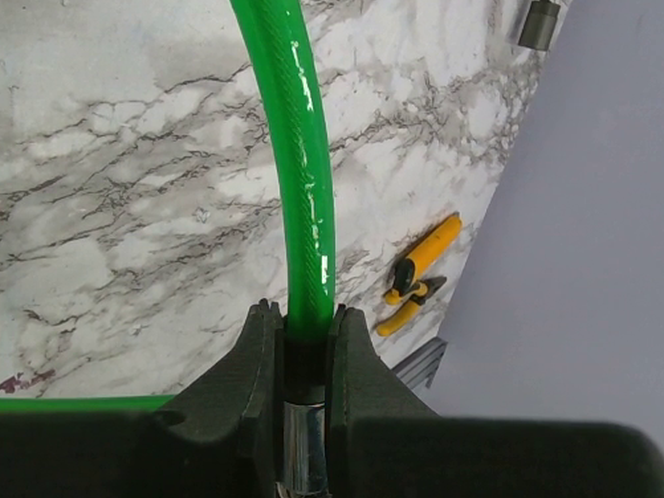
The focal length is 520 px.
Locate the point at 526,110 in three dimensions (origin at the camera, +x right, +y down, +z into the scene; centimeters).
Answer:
(24.9, -17.7, 65.9)

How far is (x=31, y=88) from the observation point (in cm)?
17.8

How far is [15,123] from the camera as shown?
0.586ft

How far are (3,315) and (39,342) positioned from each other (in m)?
0.02

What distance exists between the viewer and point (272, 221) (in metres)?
0.32

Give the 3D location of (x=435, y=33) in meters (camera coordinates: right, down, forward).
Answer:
(0.075, -0.156, 0.376)

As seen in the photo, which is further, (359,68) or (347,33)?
(359,68)

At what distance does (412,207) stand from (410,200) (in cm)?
1.1

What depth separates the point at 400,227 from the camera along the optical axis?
0.49 metres

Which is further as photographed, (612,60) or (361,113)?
(612,60)

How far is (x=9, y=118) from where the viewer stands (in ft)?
0.58

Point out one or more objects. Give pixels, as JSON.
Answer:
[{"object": "green cable lock", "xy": [302, 127]}]

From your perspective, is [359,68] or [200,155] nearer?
[200,155]

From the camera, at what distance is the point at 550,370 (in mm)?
715

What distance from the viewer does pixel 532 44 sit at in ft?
1.57

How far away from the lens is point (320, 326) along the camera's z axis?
0.12 meters

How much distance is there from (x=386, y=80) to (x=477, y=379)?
1.850 feet

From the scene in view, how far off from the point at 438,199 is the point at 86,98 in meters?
0.39
